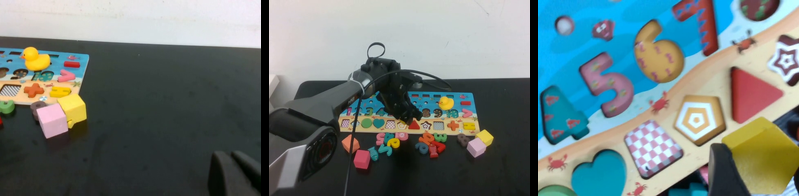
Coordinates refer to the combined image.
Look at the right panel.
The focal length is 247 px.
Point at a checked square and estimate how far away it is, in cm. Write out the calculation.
Location: (653, 148)
Endpoints: (637, 127), (665, 168)
Apparent size = √((665 − 637)² + (168 − 127)²) = 50 px
True size ≈ 3.6 cm
Distance from the camera = focal length × true size / apparent size = 247 × 3.6 / 50 = 17.8 cm
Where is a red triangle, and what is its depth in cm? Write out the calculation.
Location: (752, 95)
Endpoints: (737, 121), (758, 78)
Apparent size = √((758 − 737)² + (121 − 78)²) = 48 px
True size ≈ 3.4 cm
Distance from the camera = focal length × true size / apparent size = 247 × 3.4 / 48 = 17.5 cm
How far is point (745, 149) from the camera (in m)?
0.111
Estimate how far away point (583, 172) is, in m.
0.172
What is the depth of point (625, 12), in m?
0.167
